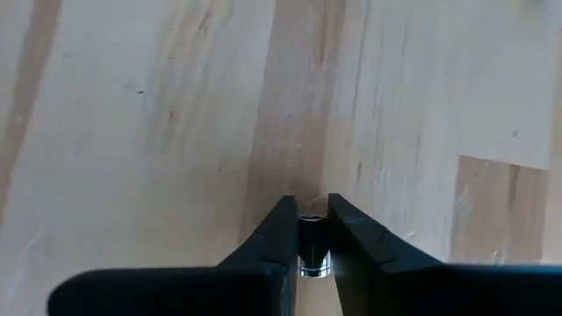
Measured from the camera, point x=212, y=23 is 10 cm away.
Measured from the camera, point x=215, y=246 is 10 cm away.
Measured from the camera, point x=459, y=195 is 11 cm away.
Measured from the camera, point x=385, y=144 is 11 cm away.
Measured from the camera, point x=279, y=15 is 11 cm away.
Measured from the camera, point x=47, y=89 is 9 cm away.
